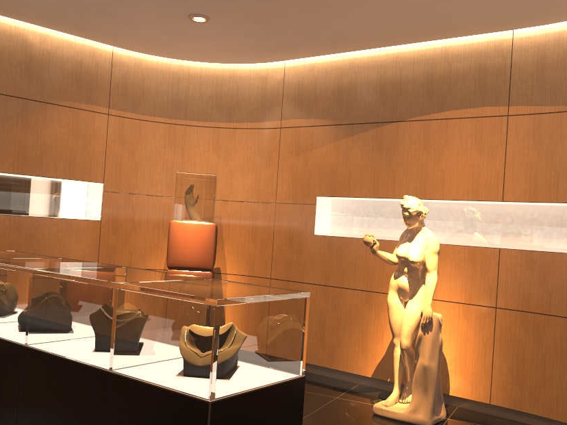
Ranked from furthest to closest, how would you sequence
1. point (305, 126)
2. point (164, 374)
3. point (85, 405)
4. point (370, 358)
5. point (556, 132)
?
1. point (305, 126)
2. point (370, 358)
3. point (556, 132)
4. point (85, 405)
5. point (164, 374)

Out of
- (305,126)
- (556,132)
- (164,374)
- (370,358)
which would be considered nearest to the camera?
(164,374)

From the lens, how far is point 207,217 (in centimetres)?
620

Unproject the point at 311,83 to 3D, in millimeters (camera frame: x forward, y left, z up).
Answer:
(6498, -297, 1374)

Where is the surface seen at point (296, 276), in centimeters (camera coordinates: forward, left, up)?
(646, -14, -68)

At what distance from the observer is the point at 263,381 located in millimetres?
2465

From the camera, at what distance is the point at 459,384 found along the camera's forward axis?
17.4 ft

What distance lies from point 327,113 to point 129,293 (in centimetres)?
420

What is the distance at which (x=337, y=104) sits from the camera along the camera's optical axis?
6.28 meters

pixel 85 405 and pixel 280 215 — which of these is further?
pixel 280 215

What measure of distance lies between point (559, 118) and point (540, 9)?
89 centimetres

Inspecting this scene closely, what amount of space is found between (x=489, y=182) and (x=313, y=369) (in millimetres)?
2643

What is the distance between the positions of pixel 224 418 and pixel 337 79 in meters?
4.62

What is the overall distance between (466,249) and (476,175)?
662 millimetres

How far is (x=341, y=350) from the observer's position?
6.07 meters

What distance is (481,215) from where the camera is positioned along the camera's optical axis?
5299 millimetres

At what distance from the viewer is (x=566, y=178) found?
15.9ft

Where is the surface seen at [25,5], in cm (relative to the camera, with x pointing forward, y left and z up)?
(546, 227, 183)

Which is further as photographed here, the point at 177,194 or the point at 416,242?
the point at 177,194

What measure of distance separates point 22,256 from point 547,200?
396 centimetres

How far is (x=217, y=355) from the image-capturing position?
2244mm

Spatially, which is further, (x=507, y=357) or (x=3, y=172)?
(x=3, y=172)

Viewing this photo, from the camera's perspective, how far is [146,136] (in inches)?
271
